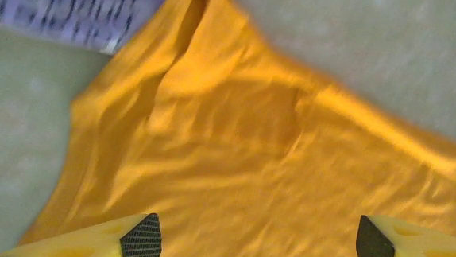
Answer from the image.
Query: Tell me how far into the scene the shirt at pixel 238,161 sits, measured from the camera.
[A] 0.342 m [B] 0.149 m [C] 0.226 m
Result: A
Query: Which direction, left or right, aligns the end effector with the shirt at pixel 238,161?
[A] right [B] left
Result: B
